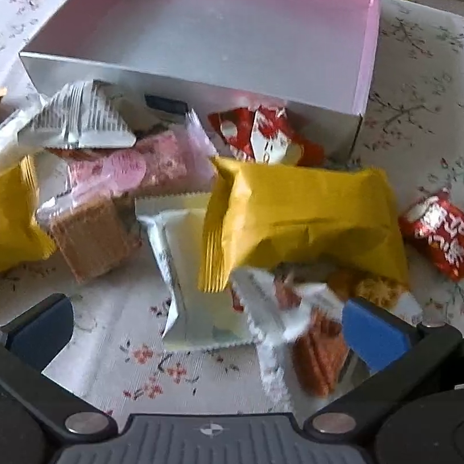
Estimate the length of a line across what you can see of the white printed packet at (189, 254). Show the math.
Actual size ≈ 8.4 cm
Edges: (177, 195), (210, 349)
Size in the image = sqrt((210 - 177)^2 + (349 - 195)^2) = 157 px
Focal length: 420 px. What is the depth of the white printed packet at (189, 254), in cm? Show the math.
Distance = focal length * actual size / size in the image = 420 * 8.4 / 157 = 22.5 cm
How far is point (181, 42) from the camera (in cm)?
34.0
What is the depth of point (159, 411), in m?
0.20
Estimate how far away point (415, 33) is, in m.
0.34
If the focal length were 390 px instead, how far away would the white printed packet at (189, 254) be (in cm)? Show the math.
Distance = focal length * actual size / size in the image = 390 * 8.4 / 157 = 20.9 cm
